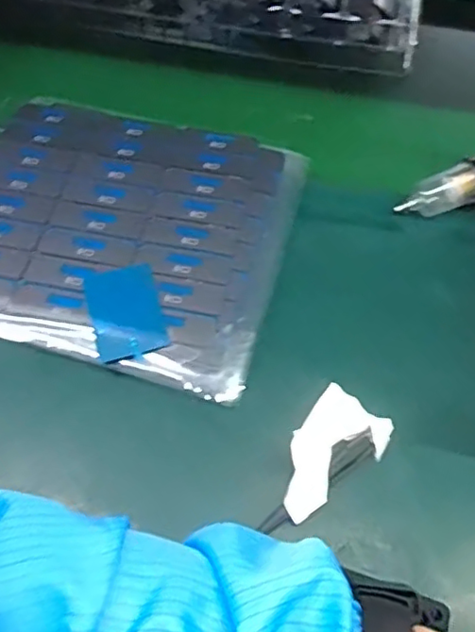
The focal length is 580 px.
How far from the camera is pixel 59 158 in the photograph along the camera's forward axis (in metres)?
0.490

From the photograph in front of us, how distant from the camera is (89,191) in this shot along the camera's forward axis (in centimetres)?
46.8

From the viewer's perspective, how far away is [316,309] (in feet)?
1.444

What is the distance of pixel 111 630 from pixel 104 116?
410mm

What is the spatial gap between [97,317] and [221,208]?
0.132 meters

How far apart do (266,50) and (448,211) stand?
274 mm

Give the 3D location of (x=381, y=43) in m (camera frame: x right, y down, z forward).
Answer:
(0.153, -0.289, 0.587)

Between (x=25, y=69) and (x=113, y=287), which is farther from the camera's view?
(x=25, y=69)

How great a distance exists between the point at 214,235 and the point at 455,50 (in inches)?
15.48

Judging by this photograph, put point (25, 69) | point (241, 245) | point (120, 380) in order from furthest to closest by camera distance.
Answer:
point (25, 69), point (241, 245), point (120, 380)

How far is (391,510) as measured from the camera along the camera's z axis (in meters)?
0.393

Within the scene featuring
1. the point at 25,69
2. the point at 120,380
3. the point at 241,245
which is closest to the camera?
the point at 120,380

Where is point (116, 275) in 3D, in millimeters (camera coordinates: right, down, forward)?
(-90, -31, 430)

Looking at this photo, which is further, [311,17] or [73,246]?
[311,17]

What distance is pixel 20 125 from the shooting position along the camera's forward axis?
1.672 ft

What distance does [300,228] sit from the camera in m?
0.468

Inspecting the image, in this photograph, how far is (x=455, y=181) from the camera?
46.2cm

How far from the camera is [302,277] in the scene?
44.9 cm

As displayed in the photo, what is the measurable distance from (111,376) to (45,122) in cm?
25.4

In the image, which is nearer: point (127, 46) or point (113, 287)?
point (113, 287)

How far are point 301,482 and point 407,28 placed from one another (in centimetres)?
47.3

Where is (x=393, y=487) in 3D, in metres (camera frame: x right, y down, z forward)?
(0.103, 0.112, 0.396)

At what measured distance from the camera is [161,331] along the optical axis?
41.0 cm
